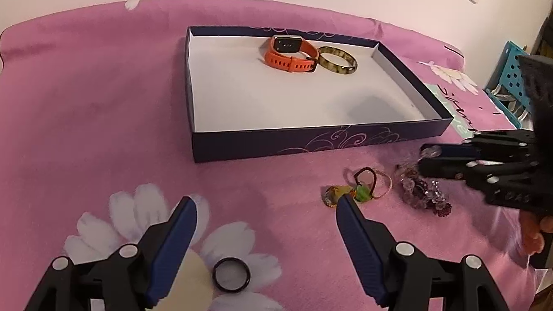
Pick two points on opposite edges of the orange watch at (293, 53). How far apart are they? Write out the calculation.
Real size ≈ 6.3 cm
Opposite edges: (267, 47), (318, 60)
Apparent size = sqrt((318 - 267)^2 + (60 - 47)^2) = 53 px
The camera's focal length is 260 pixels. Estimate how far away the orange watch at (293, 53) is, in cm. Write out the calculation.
Depth = focal length * real size / apparent size = 260 * 6.3 / 53 = 30.9 cm
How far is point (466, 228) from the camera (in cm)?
17.8
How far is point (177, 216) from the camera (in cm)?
9.7
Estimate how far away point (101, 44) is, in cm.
29.7
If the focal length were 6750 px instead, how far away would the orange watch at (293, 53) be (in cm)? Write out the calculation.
Depth = focal length * real size / apparent size = 6750 * 6.3 / 53 = 802.4 cm
